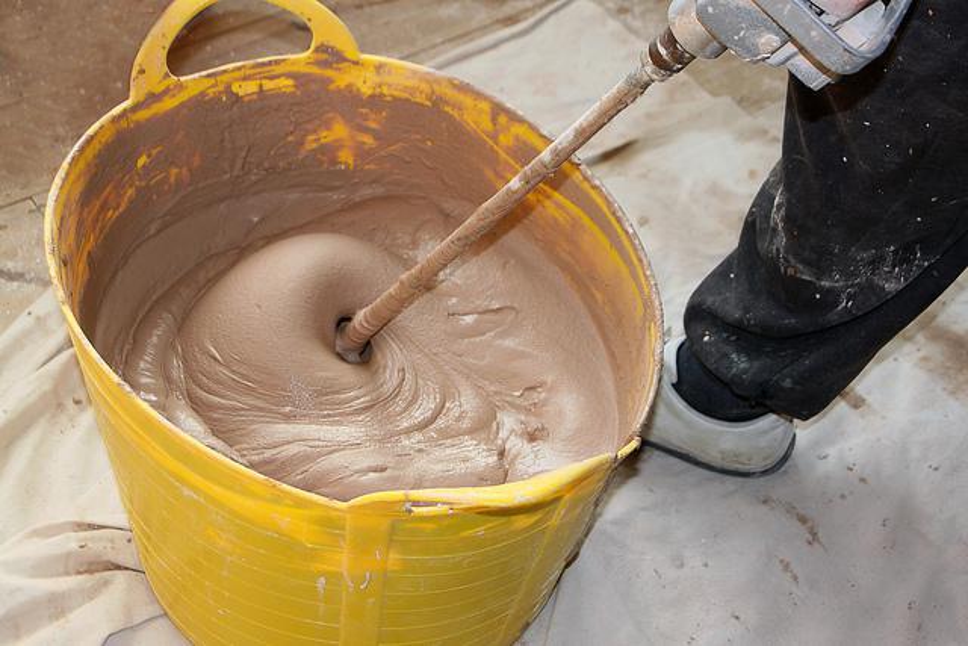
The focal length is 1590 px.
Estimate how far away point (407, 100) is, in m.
1.372
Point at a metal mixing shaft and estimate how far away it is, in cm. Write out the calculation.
Position in the image: (508, 195)
Opposite edges: (339, 353), (678, 41)
Apparent size = √((678 − 339)² + (353 − 41)²) = 461 px
Physical size ≈ 34.7 cm
Depth = focal length × physical size / apparent size = 1590 × 34.7 / 461 = 119.7 cm
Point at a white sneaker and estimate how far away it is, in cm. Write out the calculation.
Position in the image: (714, 433)
Opposite edges: (655, 406), (784, 463)
Apparent size = √((784 − 655)² + (463 − 406)²) = 141 px
Physical size ≈ 13.1 cm
Depth = focal length × physical size / apparent size = 1590 × 13.1 / 141 = 147.7 cm
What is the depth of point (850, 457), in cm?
152.1
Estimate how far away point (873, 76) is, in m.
1.173
